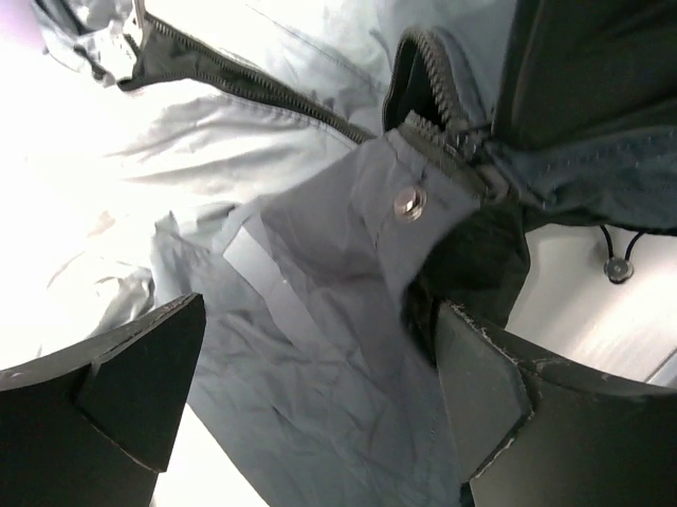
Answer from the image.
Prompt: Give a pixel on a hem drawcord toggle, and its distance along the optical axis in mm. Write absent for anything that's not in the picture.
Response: (615,269), 271 mm

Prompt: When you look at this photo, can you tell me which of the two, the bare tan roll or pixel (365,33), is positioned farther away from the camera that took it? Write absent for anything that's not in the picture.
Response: absent

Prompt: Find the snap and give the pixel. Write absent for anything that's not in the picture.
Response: (407,203)

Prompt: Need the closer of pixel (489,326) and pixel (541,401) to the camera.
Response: pixel (541,401)

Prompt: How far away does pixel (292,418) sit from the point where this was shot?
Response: roughly 316 mm

